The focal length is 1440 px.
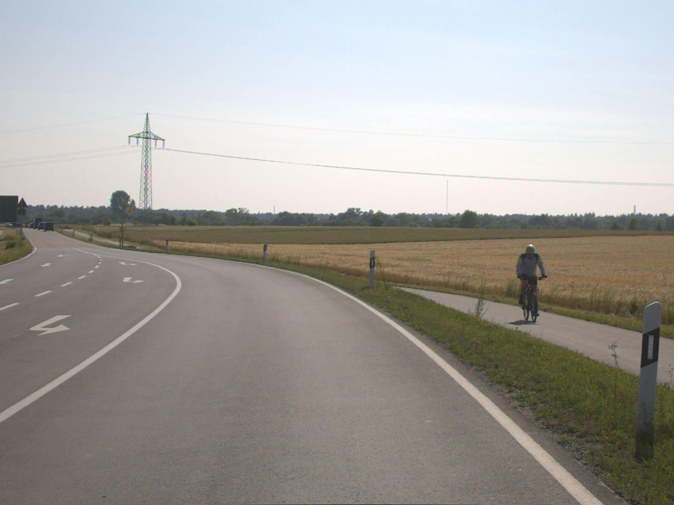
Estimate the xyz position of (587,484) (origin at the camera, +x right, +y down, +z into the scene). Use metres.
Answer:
(1.54, 1.42, 8.84)

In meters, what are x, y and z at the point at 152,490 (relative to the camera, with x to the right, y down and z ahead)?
(-1.10, 1.41, 8.63)

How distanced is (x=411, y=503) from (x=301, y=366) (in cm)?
813

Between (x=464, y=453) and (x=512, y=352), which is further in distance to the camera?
(x=512, y=352)

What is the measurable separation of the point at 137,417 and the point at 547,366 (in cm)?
559

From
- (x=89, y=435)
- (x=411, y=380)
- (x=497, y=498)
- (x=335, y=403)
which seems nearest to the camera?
(x=497, y=498)

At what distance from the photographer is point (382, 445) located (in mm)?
10295

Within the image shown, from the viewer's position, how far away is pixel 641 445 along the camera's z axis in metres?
10.2

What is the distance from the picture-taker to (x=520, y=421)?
1166 centimetres

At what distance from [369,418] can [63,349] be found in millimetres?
7886

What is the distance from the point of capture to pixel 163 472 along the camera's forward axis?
9.14 meters

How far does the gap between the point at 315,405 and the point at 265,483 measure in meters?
3.80

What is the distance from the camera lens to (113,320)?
24.1 metres

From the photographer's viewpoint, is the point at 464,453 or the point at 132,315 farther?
the point at 132,315

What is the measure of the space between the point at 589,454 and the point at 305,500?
2.52m

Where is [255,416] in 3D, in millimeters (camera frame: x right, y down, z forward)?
(-674, 1348, 11927)

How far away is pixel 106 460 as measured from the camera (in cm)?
974

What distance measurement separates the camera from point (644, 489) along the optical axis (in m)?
8.50

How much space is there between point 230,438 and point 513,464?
2345 mm

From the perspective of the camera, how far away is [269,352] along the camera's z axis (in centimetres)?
1805

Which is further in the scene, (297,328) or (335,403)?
(297,328)

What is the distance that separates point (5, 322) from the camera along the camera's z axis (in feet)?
78.5

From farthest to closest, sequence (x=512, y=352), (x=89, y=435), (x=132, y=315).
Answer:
(x=132, y=315) > (x=512, y=352) > (x=89, y=435)
